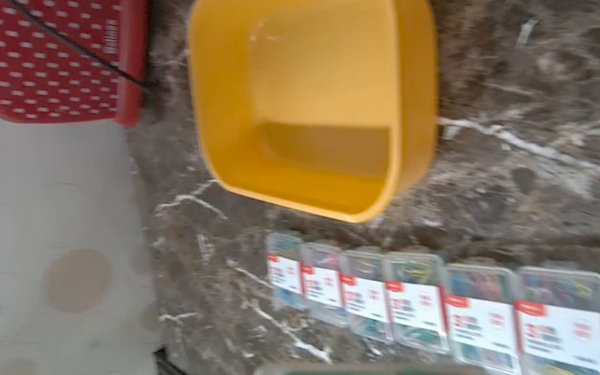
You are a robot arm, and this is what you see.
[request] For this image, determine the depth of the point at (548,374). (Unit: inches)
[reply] Its depth is about 9.2 inches.
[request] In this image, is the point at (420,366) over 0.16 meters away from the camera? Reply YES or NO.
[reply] NO
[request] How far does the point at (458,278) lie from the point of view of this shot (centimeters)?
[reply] Looks like 27.3 centimeters.
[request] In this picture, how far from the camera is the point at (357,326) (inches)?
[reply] Depth: 14.4 inches.
